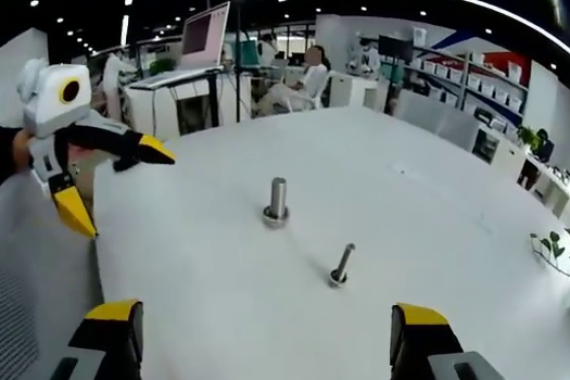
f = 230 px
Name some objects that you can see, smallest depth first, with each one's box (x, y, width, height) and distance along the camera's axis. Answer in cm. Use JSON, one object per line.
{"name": "silver metal bolt", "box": [329, 243, 26, 45], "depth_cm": 22.4}
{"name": "silver metal bolt", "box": [263, 177, 26, 51], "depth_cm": 29.8}
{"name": "computer monitor", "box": [179, 2, 51, 67], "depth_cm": 66.5}
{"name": "white desk", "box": [124, 73, 127, 68], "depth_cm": 186.0}

